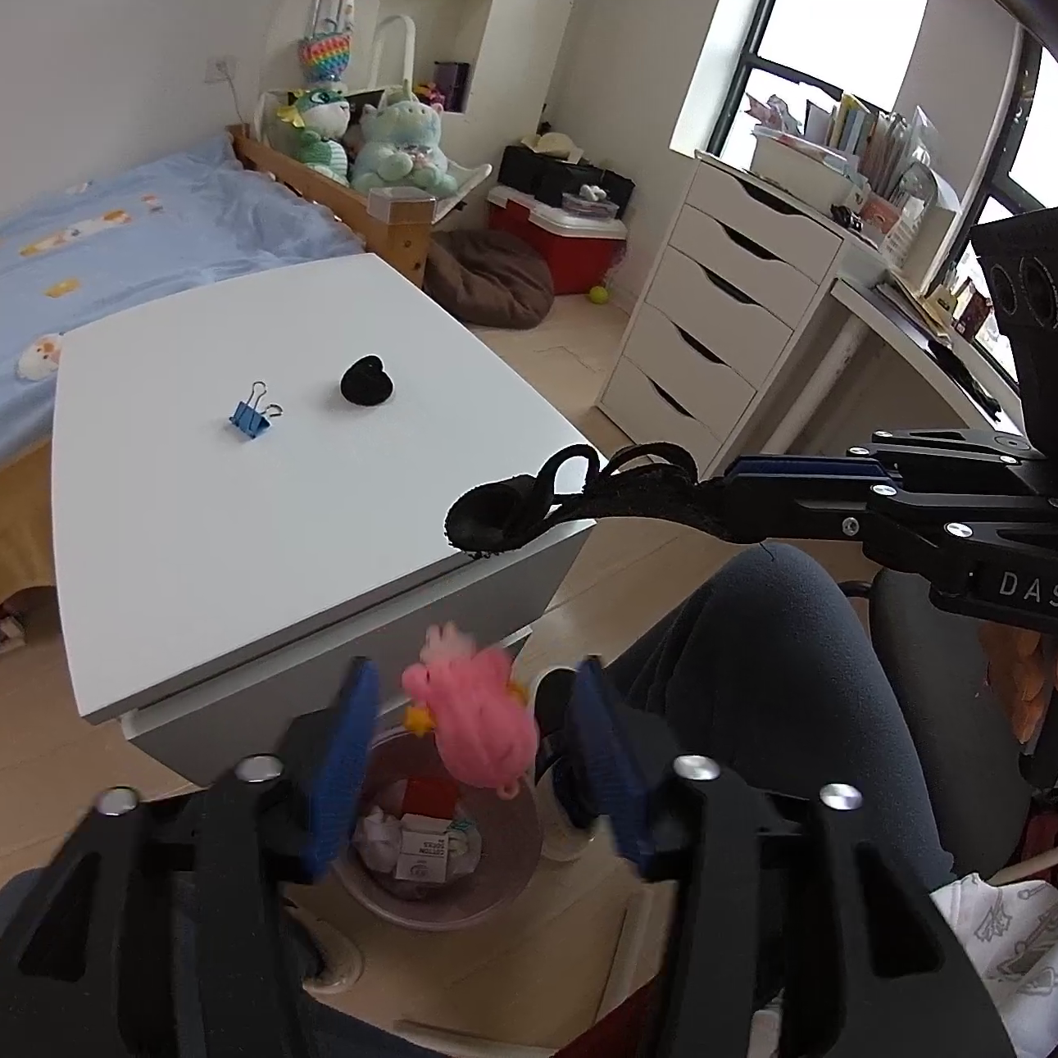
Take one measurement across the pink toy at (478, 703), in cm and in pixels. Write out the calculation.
Physical size ≈ 3.2 cm
Edge pixels: (443, 762), (508, 653)
Size in the image = √((508 − 443)² + (762 − 653)²) = 127 px
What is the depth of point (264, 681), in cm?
24.9
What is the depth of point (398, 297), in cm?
42.3
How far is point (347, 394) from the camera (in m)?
0.319
